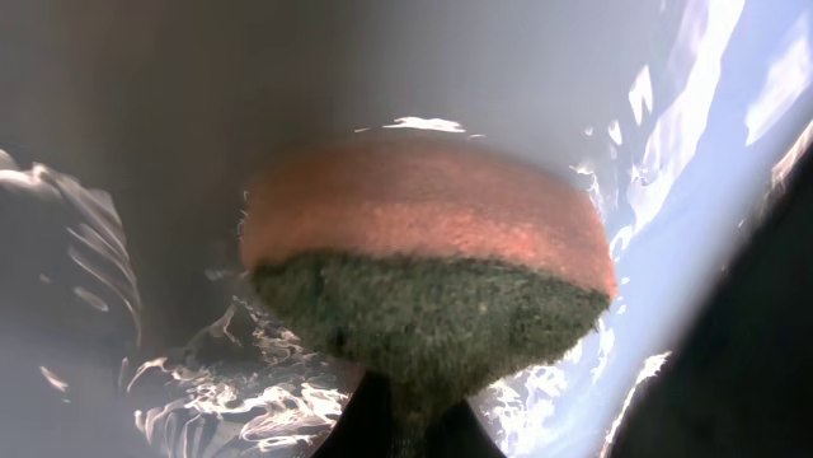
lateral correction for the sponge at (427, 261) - 5 millimetres to the right
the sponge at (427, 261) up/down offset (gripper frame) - 33 millimetres up
